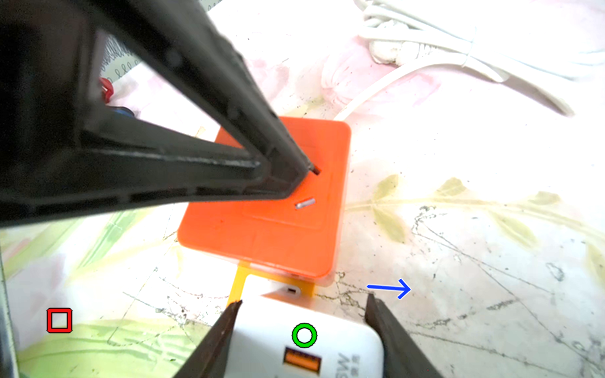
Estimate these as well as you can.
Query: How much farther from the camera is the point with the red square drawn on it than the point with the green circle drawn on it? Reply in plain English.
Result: Subtracting the depth of the point with the green circle drawn on it from that of the point with the red square drawn on it gives 10.6 centimeters.
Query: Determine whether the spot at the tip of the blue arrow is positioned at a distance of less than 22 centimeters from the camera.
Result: Yes
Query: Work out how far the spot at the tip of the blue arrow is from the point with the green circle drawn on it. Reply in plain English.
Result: From the spot at the tip of the blue arrow to the point with the green circle drawn on it it is 10.5 centimeters.
